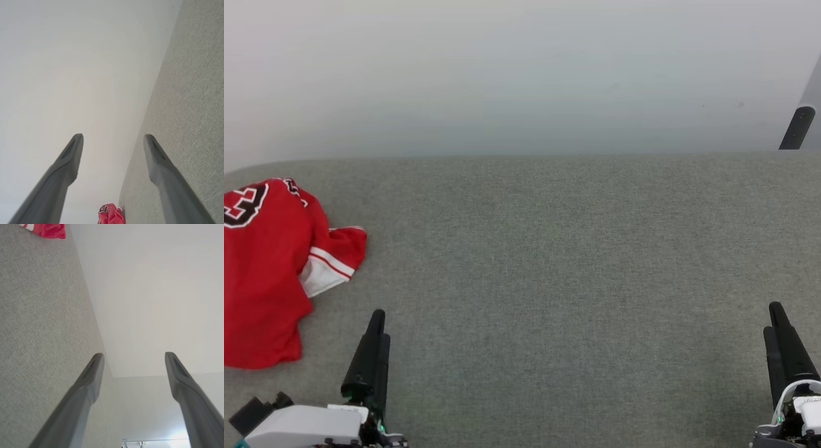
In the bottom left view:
Estimate the distance between the camera and the surface at [35, 415]. No need to be exact. Write numbers in words. Eighteen centimetres.
Give me the depth of the surface at [55, 253]. No need to be exact. Write numbers in words. Twenty-four centimetres.
Guess how far the surface at [34, 361] is from the lens. No need to be exact. Write numbers in words. Nineteen centimetres.
What's the distance from my viewpoint to the surface at [30, 242]? No need to be exact. Write numbers in words. Nineteen centimetres.
